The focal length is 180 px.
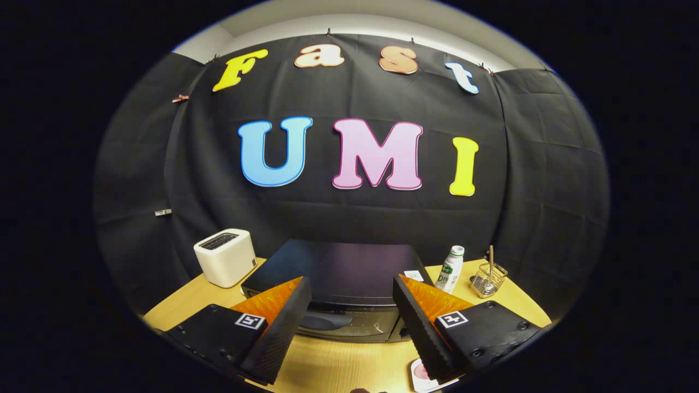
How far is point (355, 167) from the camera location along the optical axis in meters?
0.67

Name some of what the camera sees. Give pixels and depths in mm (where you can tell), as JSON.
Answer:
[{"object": "dark toaster oven", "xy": [339, 284], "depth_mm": 260}, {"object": "wooden table", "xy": [339, 363]}]

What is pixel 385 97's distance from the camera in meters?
0.63

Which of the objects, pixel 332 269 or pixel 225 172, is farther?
pixel 225 172

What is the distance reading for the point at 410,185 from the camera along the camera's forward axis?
699 millimetres

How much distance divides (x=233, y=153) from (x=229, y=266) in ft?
1.72

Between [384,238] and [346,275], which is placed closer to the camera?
[346,275]

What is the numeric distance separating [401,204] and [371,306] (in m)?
0.55

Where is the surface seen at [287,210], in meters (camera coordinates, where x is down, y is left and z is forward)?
(0.033, 0.266, 0.681)

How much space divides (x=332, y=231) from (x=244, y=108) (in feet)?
2.46

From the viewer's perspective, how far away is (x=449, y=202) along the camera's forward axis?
730 millimetres

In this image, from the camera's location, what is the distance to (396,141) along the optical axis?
66.4 cm

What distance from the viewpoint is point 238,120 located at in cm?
58.5

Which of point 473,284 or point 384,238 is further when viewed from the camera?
point 384,238

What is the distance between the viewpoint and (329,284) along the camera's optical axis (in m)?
0.26

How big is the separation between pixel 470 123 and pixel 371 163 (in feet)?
1.92

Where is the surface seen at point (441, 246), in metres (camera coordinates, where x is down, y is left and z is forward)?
(0.239, -0.421, 0.768)

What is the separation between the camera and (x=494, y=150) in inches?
27.42
